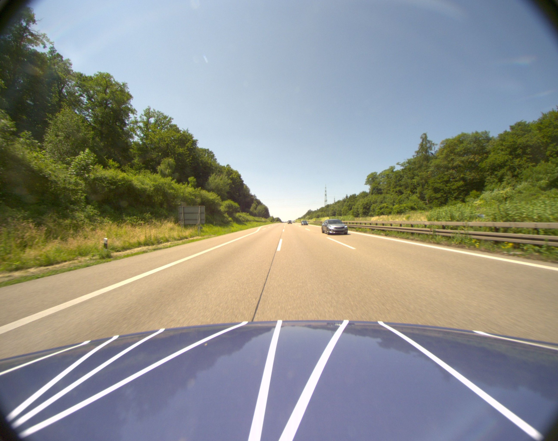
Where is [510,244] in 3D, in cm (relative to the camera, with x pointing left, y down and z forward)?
(-841, 81, 715)

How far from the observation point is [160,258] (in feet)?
31.1

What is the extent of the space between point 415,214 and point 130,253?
66359mm

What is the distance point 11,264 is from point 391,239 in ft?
61.8

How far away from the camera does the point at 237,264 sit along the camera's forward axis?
768 centimetres

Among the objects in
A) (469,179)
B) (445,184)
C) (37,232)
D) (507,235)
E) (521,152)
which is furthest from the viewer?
(445,184)

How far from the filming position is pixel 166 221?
23017mm

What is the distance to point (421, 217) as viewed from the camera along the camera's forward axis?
48.5m

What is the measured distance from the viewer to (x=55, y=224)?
438 inches

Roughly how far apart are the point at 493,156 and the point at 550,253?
237 ft

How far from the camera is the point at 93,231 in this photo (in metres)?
12.7

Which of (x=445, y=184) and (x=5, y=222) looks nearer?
(x=5, y=222)

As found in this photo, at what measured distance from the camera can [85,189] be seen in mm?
15697

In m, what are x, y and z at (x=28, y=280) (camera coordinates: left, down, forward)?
(7.85, 1.81, 6.11)

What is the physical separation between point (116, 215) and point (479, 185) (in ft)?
304

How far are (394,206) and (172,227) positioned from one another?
76.3 m

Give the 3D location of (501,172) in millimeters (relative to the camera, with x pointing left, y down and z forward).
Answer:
(-55634, -12602, 49334)

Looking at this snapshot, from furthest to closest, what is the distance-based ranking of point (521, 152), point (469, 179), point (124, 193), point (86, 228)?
point (469, 179)
point (521, 152)
point (124, 193)
point (86, 228)

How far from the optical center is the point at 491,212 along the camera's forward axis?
8.29m

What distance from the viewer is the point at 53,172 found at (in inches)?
497

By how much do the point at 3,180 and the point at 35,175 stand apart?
1228 mm

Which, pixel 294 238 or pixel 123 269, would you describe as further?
pixel 294 238

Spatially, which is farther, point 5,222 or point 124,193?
point 124,193
